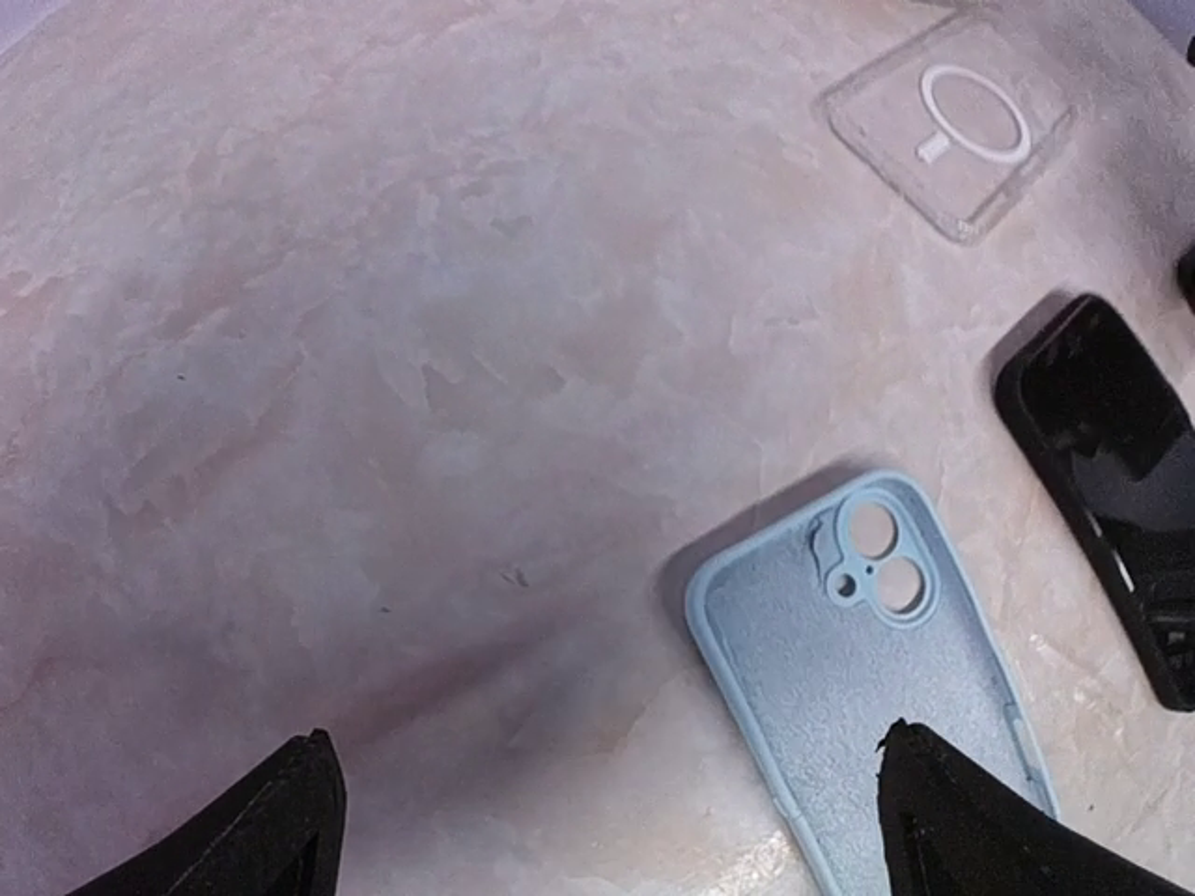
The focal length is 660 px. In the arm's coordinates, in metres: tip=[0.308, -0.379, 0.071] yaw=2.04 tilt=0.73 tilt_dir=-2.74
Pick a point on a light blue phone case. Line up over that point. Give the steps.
Light blue phone case: pixel (815, 667)
Spot straight below the gripper: (592, 719)
Offset right in the image ≈ 0.060 m
Offset up in the image ≈ 0.010 m
Image right, in the arm's axes = (cos(yaw), sin(yaw)) = (cos(2.04), sin(2.04)) = (-0.452, 0.892)
Image up, in the arm's axes = (-sin(yaw), cos(yaw)) = (-0.892, -0.452)
Move = offset right * image right + offset up * image up = 0.060 * (-0.452, 0.892) + 0.010 * (-0.892, -0.452) = (-0.036, 0.049) m
Goal = tip + move = (0.308, -0.379) + (-0.036, 0.049) = (0.272, -0.330) m
Length of the move = sqrt((-0.036)^2 + 0.049^2) = 0.061 m
Lined up before moving (within 0.02 m)? 0.061 >= 0.02, so no
